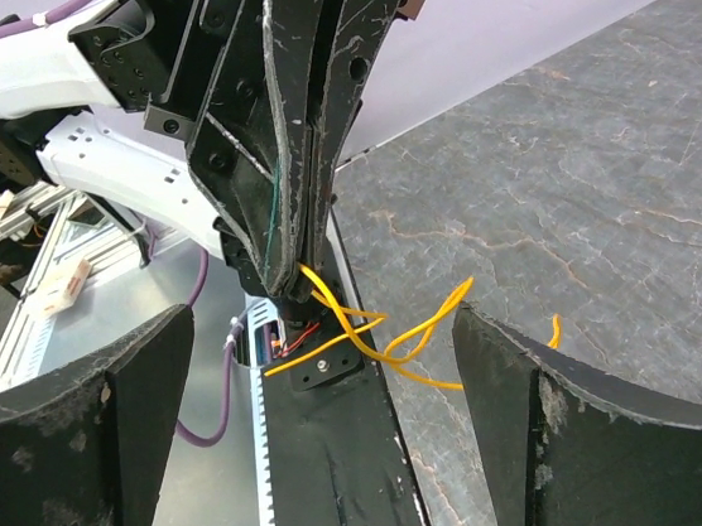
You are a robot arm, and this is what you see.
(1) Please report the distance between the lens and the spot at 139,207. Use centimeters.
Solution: 43.5 centimeters
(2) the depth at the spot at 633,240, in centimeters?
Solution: 41.7 centimeters
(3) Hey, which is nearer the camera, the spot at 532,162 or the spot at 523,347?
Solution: the spot at 523,347
